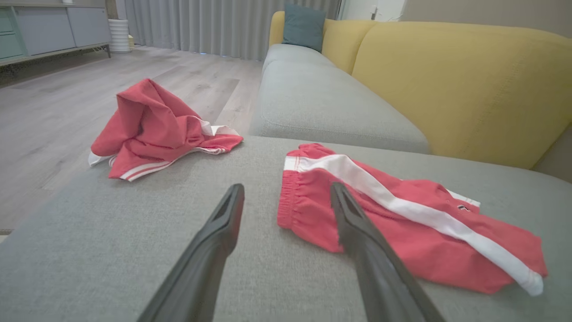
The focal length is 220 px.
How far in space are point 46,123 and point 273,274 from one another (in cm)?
151.7

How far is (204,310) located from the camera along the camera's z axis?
0.197ft

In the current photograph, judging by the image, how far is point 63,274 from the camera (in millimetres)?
181

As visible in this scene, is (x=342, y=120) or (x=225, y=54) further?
(x=225, y=54)

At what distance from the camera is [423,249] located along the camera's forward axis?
214 mm

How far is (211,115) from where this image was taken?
1401mm

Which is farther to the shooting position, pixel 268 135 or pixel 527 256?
pixel 268 135

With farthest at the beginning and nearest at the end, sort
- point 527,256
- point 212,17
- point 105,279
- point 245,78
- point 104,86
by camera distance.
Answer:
point 212,17
point 245,78
point 104,86
point 527,256
point 105,279

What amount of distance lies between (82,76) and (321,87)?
6.721 feet

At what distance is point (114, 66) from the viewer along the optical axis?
2.050 meters

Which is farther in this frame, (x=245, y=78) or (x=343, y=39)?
(x=245, y=78)

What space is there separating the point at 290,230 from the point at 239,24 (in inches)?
144.57

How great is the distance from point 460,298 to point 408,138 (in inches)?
21.23

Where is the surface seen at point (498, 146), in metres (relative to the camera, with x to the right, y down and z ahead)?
(0.600, -0.070, 0.594)

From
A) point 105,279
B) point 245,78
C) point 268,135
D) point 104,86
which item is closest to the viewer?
point 105,279

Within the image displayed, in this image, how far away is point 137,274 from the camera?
0.188 metres

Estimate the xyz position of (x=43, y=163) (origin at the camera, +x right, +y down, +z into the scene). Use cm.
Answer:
(-95.3, -2.7, 81.0)

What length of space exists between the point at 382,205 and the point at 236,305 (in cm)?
18.0

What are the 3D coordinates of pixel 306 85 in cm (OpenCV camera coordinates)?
(8.2, -33.6, 86.2)

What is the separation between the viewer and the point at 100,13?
2060 mm

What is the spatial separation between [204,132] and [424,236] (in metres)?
0.342

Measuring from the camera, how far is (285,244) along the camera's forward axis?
22.9 cm

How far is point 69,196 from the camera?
0.261 m
